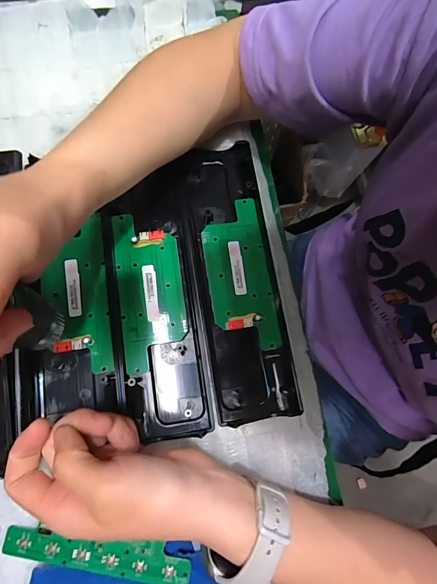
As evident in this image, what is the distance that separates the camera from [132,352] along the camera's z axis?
28.0 cm

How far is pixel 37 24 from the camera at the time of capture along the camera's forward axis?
33.8 centimetres

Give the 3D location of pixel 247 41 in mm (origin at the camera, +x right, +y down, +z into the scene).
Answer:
(22, -192, 260)

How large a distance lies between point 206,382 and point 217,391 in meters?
0.01

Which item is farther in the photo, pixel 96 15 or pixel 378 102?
pixel 96 15

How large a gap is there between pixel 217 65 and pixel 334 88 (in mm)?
89

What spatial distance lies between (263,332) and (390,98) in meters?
0.19

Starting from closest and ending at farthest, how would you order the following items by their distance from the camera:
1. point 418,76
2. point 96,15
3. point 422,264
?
1. point 418,76
2. point 422,264
3. point 96,15

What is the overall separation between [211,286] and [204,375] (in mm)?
76

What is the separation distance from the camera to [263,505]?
206 mm

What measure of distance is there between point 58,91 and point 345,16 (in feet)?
0.87

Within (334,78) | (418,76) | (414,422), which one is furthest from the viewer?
(414,422)

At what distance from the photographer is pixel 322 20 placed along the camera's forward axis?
22.5cm

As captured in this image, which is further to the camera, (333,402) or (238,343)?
(333,402)

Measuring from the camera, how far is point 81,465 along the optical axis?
0.18 meters

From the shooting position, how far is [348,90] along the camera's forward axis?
0.23 m

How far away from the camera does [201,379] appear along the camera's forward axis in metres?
0.29

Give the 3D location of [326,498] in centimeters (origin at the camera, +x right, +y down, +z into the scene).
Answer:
(9.0, 17.0, 28.0)

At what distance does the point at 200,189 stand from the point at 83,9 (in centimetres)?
24.7

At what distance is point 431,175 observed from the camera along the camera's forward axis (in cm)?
22.7

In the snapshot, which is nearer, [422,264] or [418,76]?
[418,76]

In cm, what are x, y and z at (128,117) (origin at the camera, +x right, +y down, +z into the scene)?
(-5.6, -10.9, 21.1)

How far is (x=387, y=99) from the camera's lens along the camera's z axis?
0.23 meters
